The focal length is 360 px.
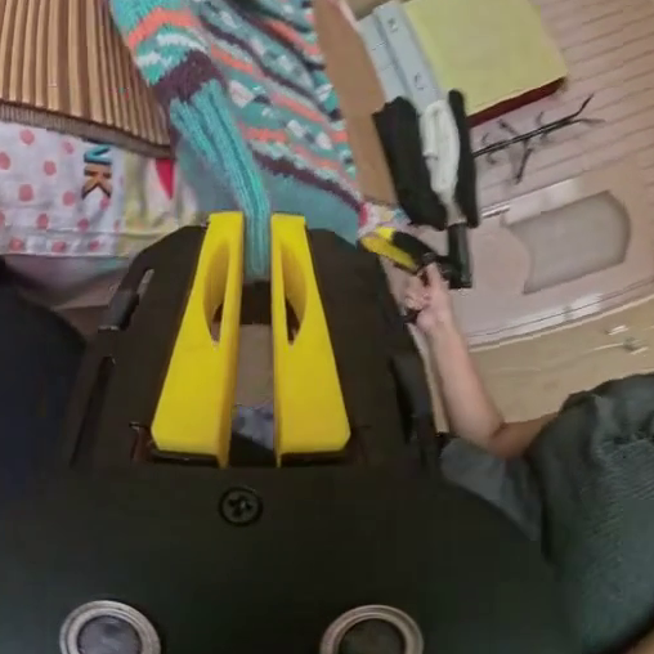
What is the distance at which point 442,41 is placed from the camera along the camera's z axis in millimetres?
2116

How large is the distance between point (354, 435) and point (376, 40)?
303.5cm

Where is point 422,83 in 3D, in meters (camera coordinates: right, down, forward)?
(0.763, -1.659, 2.183)

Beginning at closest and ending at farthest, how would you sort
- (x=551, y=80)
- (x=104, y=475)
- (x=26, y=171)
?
(x=104, y=475) < (x=26, y=171) < (x=551, y=80)

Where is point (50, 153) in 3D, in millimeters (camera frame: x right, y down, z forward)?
(-178, -103, 171)

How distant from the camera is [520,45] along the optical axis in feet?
6.435

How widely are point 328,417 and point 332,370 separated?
0.011m

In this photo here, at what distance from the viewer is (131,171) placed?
23.6 cm

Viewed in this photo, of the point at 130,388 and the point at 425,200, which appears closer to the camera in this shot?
the point at 130,388

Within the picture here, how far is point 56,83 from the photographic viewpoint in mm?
164

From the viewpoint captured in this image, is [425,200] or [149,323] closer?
[149,323]

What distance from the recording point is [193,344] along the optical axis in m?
0.079

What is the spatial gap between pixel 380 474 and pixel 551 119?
10.546 ft

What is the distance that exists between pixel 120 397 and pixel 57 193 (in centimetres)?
20.0

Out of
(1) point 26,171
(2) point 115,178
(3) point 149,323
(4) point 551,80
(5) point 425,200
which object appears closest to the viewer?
(3) point 149,323

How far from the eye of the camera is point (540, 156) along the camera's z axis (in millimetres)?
2414

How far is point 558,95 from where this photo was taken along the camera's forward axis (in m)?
2.186

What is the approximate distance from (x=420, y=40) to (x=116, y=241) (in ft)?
9.389

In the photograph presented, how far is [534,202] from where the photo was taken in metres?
2.533

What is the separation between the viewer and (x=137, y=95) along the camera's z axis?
0.751 ft

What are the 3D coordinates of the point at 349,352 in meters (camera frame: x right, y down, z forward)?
(0.005, 0.006, 0.085)

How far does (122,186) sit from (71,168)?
47 mm

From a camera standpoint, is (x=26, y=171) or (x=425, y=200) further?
(x=425, y=200)
